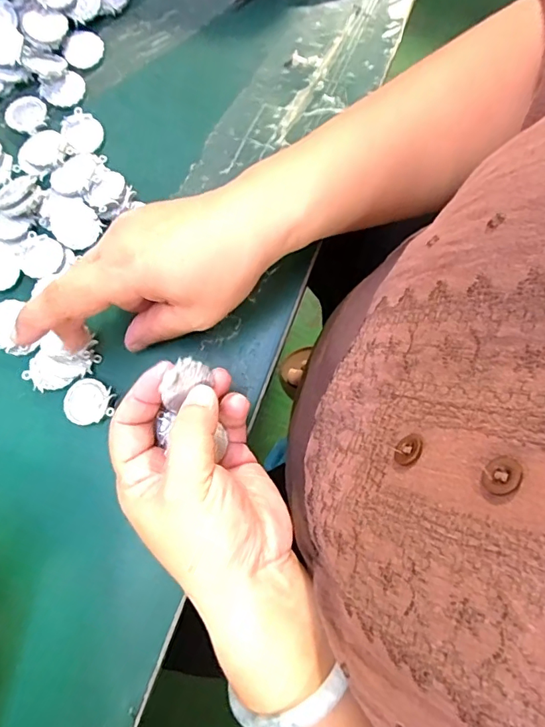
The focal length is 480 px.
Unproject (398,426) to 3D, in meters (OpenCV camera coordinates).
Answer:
(0.050, 0.025, 0.189)

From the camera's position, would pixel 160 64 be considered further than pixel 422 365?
Yes

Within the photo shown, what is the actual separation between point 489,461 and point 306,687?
13.4cm

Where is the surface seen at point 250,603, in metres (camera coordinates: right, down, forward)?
(-0.010, 0.106, 0.211)

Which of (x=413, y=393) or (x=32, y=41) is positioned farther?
(x=32, y=41)

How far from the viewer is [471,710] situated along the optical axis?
13.7 cm

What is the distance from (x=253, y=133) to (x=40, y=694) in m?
0.36

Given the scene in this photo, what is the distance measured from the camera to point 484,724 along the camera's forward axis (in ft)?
0.44

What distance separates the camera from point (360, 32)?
1.087 ft

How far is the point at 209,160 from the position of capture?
1.039 ft

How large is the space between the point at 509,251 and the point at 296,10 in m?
0.28

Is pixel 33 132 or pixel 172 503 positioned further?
pixel 33 132

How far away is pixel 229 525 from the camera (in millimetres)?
207

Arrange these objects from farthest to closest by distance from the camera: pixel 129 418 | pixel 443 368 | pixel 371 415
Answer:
1. pixel 129 418
2. pixel 371 415
3. pixel 443 368

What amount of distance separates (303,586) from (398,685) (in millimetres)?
72

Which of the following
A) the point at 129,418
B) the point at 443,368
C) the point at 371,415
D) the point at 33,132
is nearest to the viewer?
the point at 443,368

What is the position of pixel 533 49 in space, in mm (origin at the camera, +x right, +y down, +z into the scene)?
(134, -161, 246)

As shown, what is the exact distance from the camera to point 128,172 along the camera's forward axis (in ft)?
1.02

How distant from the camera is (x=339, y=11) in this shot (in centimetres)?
33.4

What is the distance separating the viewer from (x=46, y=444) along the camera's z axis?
28.5 cm

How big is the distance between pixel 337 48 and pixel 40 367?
0.951 feet

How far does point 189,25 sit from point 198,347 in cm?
23.7

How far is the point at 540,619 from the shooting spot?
0.13 metres
